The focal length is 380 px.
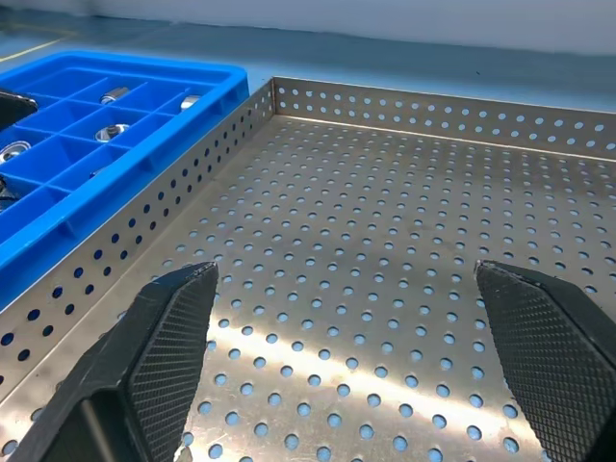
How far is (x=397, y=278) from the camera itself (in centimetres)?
25.1

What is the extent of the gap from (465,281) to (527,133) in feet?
0.636

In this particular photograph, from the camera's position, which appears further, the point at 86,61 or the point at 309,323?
the point at 86,61

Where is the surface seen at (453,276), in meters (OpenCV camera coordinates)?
(0.104, 0.031, 0.253)

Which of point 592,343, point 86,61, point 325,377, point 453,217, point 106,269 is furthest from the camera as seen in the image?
point 86,61

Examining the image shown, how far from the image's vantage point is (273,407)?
192 mm

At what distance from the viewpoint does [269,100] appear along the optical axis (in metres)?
0.410

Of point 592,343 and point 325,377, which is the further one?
point 325,377

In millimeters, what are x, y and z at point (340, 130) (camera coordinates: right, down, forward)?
(44, -104, 400)

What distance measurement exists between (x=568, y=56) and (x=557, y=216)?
1.194 feet

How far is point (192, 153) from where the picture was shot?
0.303m

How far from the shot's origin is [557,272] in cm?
25.2

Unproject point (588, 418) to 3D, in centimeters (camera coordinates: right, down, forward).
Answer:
(4.8, 3.1, 6.2)

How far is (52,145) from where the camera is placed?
0.321 m

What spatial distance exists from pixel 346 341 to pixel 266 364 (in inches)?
1.87

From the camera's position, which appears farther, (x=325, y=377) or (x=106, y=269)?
(x=106, y=269)

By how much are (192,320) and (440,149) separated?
33.9cm

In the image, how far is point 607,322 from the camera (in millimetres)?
67

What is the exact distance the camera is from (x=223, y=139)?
0.343 meters

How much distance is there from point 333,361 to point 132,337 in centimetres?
16.2

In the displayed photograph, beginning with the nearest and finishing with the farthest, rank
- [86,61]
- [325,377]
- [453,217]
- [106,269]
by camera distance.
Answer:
[325,377] < [106,269] < [453,217] < [86,61]

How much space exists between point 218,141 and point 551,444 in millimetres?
312

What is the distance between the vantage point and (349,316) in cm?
23.0
